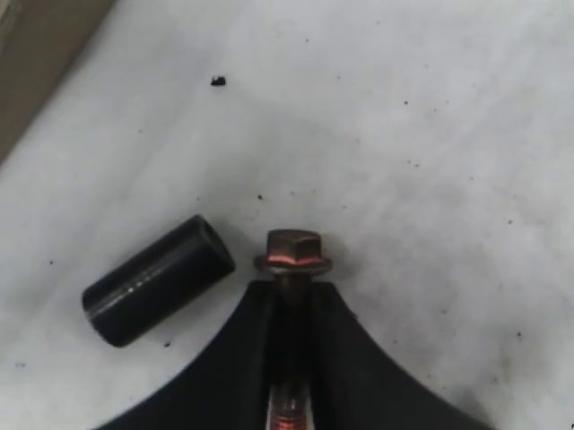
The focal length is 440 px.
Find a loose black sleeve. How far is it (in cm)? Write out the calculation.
Pixel: (156, 279)
Edge pixels: (137, 254), (175, 310)
Span in the image = √((175 − 137)² + (310 − 254)²) = 68 px
Real span ≈ 1.6 cm
Distance from the camera = focal length × real span / span in the image = 440 × 1.6 / 68 = 10.4 cm
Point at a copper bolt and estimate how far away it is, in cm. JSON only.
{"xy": [294, 253], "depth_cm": 10.7}
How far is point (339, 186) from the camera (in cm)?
12.2
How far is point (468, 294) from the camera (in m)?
0.125
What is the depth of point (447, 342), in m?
0.125
